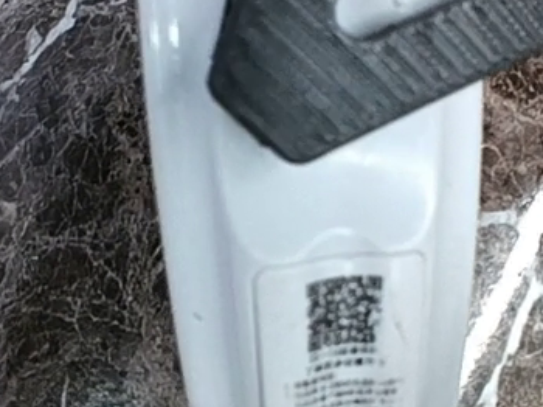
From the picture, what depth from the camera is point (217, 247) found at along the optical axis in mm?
71

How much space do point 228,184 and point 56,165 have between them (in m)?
0.161

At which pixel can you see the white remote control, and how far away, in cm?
(320, 278), 7.1 cm

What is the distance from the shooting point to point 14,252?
201mm

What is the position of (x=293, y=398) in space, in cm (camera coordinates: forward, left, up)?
(7.6, -0.3, -2.9)

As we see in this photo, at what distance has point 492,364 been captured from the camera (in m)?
0.192

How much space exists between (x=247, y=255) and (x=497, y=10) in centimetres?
4.3

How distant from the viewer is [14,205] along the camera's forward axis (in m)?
0.203

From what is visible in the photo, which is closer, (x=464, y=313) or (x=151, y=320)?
(x=464, y=313)

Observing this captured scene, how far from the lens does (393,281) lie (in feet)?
0.234

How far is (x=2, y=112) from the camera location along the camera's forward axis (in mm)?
208

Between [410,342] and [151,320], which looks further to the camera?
[151,320]

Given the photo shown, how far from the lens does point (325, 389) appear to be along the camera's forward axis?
0.076 meters

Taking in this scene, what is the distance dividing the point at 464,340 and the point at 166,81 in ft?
0.201

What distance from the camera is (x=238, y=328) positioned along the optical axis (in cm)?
7.4

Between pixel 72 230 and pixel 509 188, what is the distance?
176 mm

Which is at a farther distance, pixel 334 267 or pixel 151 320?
pixel 151 320

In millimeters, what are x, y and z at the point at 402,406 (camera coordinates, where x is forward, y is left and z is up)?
(77, -20, -31)
